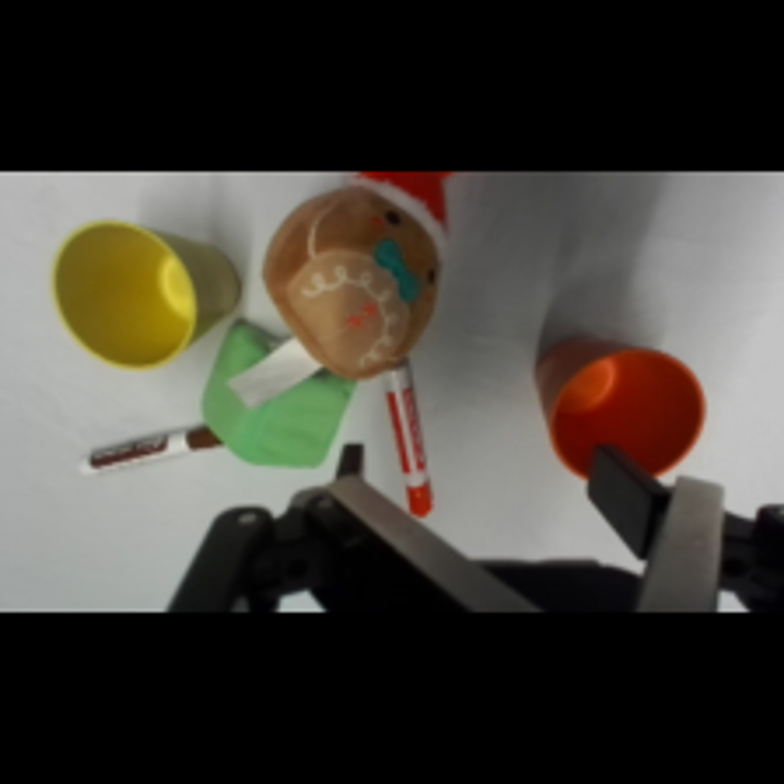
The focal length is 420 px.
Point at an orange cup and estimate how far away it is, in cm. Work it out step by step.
Location: (628, 411)
Endpoints: (549, 410), (706, 403)
Apparent span = √((706 − 549)² + (410 − 403)²) = 157 px
Physical span ≈ 9.4 cm
Distance = focal length × physical span ÷ apparent span = 420 × 9.4 ÷ 157 = 25.1 cm
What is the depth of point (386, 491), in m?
0.33
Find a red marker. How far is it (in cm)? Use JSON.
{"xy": [407, 442], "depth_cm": 30.3}
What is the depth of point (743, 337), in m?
0.28
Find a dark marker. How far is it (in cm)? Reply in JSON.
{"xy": [148, 453], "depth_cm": 32.1}
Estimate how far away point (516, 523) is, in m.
0.33
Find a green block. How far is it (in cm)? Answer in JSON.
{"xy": [274, 407], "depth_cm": 27.2}
